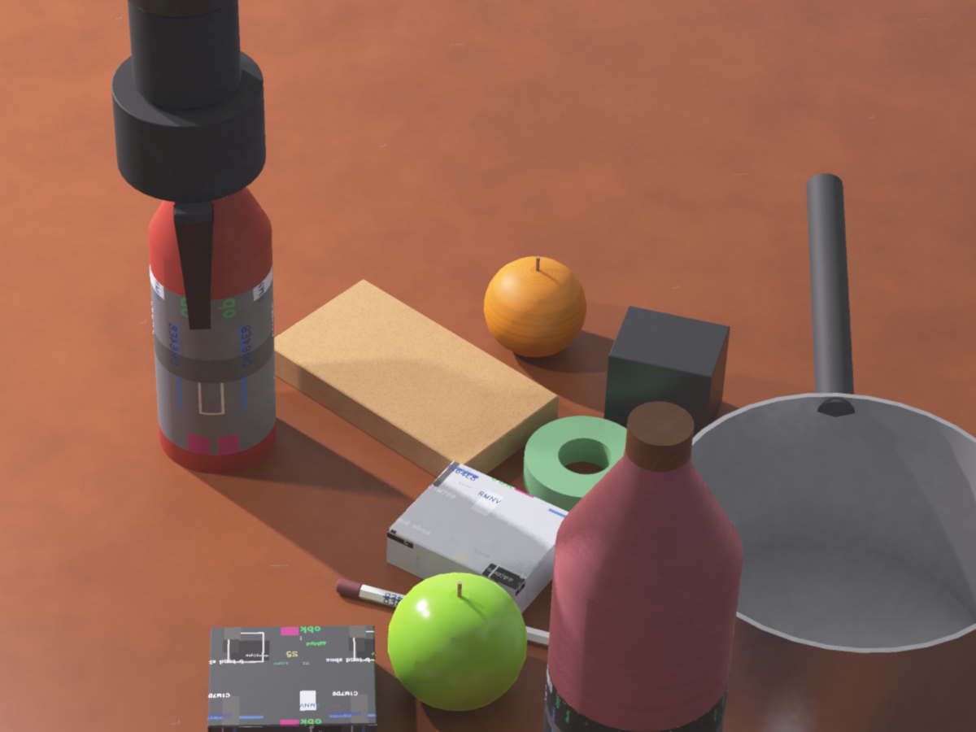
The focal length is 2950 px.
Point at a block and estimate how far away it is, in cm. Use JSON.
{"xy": [666, 365], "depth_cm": 174.2}
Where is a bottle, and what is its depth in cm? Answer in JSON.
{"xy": [644, 592], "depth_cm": 134.0}
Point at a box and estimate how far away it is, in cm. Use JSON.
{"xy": [478, 533], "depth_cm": 167.6}
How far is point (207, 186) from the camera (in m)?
1.47
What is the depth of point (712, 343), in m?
1.76
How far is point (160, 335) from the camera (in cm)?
169.7
